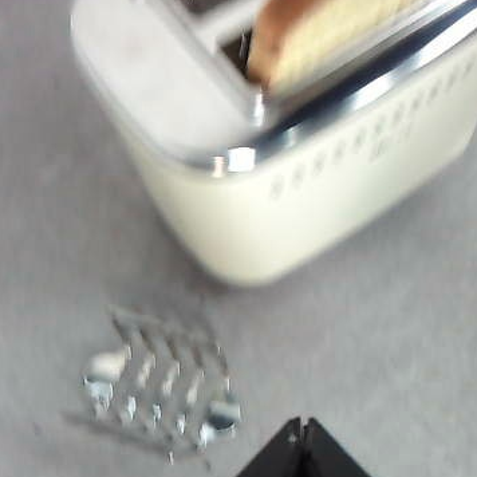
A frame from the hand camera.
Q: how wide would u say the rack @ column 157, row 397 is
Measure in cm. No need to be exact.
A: approximately 12 centimetres
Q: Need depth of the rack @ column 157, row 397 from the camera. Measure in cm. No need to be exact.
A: approximately 44 centimetres
